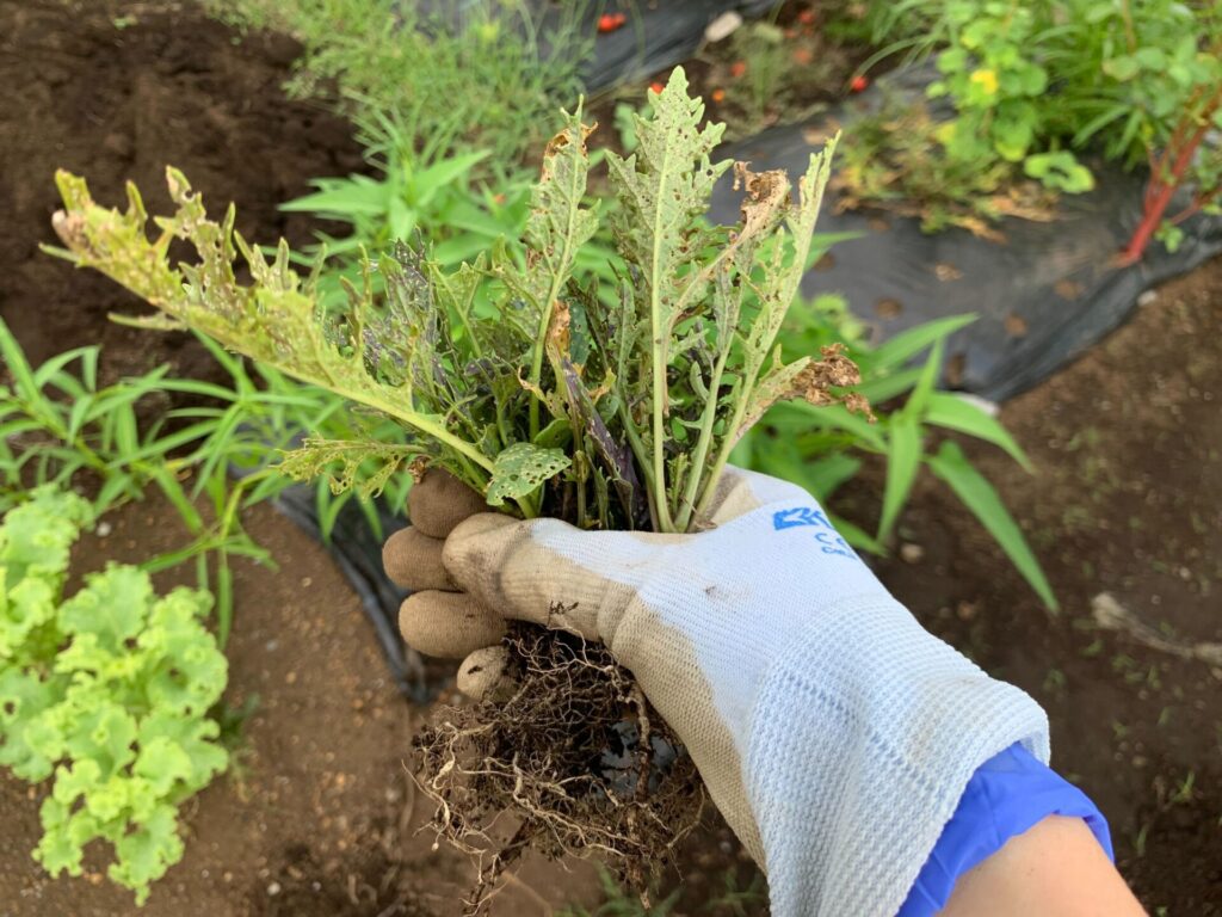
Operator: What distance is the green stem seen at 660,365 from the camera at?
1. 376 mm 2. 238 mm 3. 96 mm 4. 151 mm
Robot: 1
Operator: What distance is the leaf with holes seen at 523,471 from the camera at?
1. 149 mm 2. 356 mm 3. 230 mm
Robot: 2
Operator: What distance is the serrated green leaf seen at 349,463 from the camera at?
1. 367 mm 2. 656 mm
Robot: 1
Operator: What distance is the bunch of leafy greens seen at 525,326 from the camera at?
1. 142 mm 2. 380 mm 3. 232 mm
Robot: 2
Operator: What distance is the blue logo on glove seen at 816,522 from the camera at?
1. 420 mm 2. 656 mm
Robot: 1
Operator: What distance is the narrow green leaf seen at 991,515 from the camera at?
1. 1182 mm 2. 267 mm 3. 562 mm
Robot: 3
